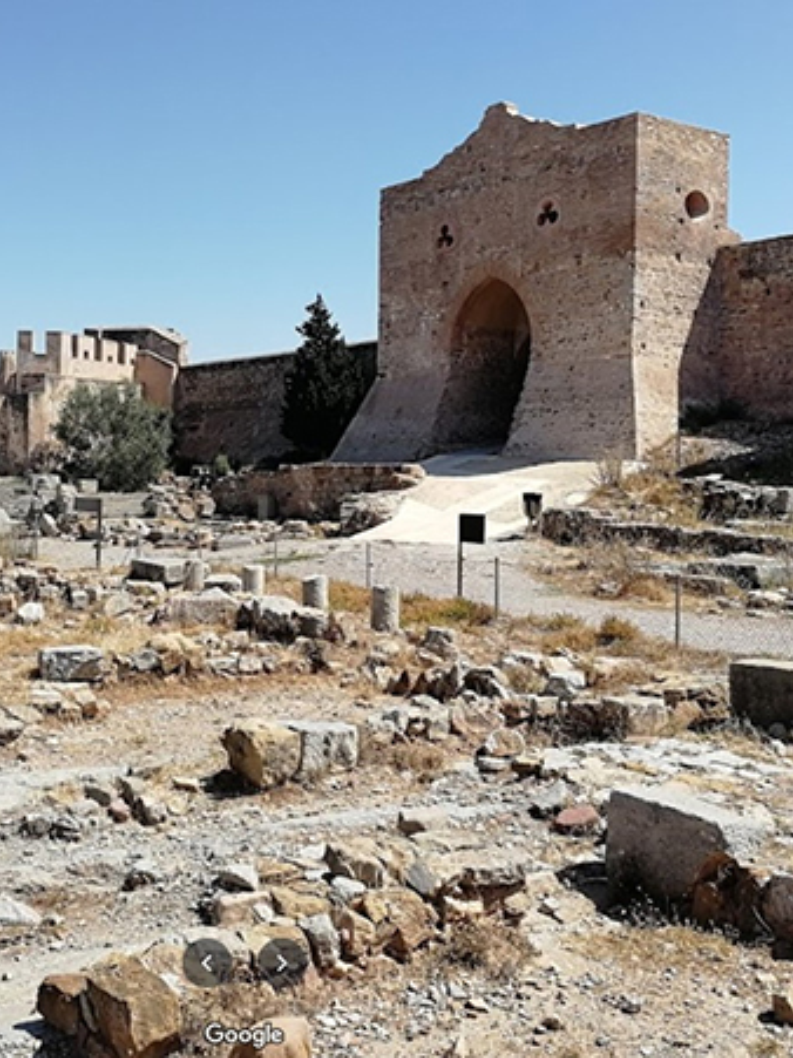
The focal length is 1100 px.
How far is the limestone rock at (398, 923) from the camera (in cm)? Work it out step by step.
Edge pixels: (372, 890), (407, 958)
True span ≈ 29.8 cm
Span in the image = √((407 − 372)² + (958 − 890)²) = 76 px
Depth = focal length × true span ÷ span in the image = 1100 × 29.8 ÷ 76 = 431.3 cm
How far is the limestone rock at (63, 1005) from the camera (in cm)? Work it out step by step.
Edge pixels: (65, 972), (65, 1037)
True span ≈ 21.5 cm
Span in the image = 1037 − 972 = 65 px
Depth = focal length × true span ÷ span in the image = 1100 × 21.5 ÷ 65 = 363.8 cm
